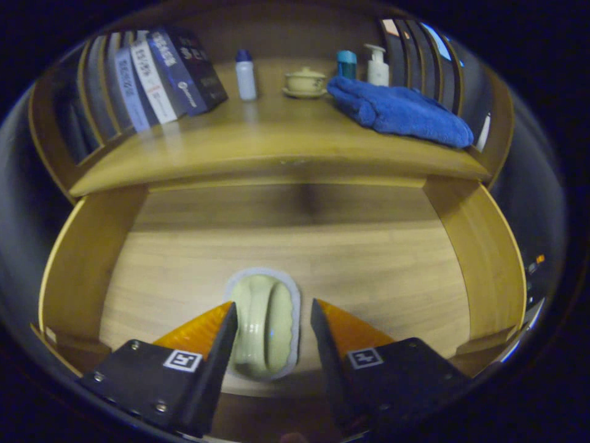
Estimate the camera's range to the surface at (361, 312). I need it in cm.
18.9
For the log: distance between the open drawer at (345, 264) and the pale green dish at (263, 326)? I need it in cm.
13.3
The open drawer at (345, 264) — depth? I need it in cm.
23.4
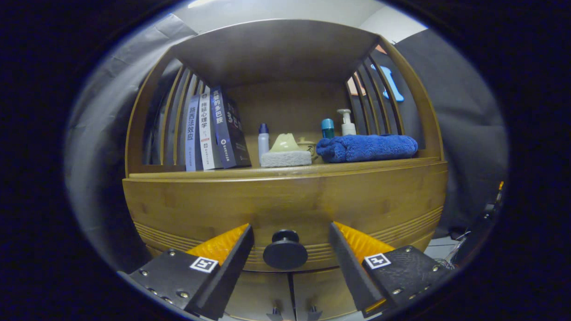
Estimate the camera's range to the surface at (302, 91). I need it in cm.
51.7
For the log: distance between the surface at (368, 85) and the surface at (302, 91)? I need it in cm.
25.0
The surface at (368, 85) — depth? I need it in cm.
34.7
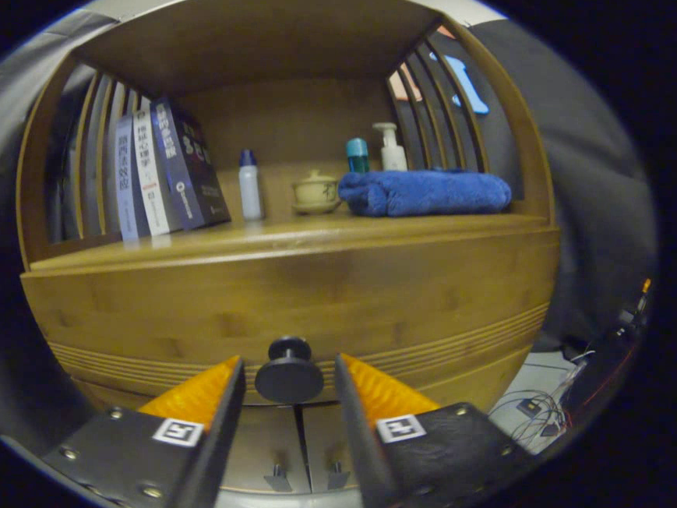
Estimate the camera's range to the surface at (477, 149). I need it in cm.
31.3
For the log: distance between the surface at (414, 404) and the towel at (425, 193)? I need it in cm.
22.1
The knob at (289, 374) — depth? I need it in cm.
11.8
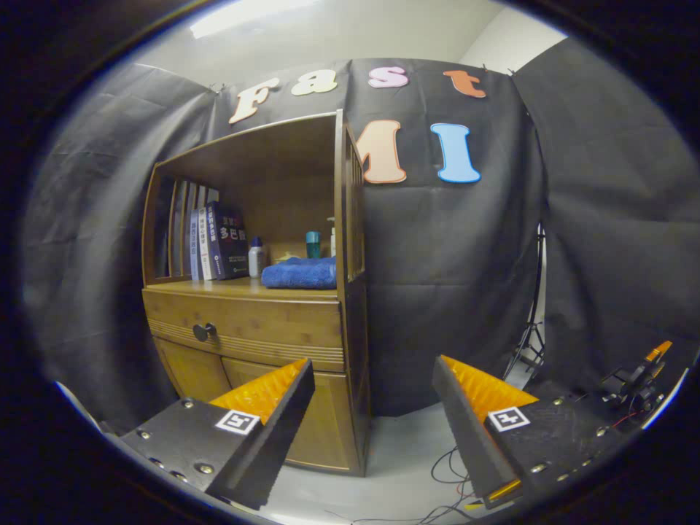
Estimate the camera's range to the wooden cabinet at (254, 321). I need it in cm.
39.7
For the log: distance between the surface at (524, 287) and the surface at (418, 95)? I need it in cm.
98.5
The surface at (418, 95) — depth? I need it in cm.
70.3
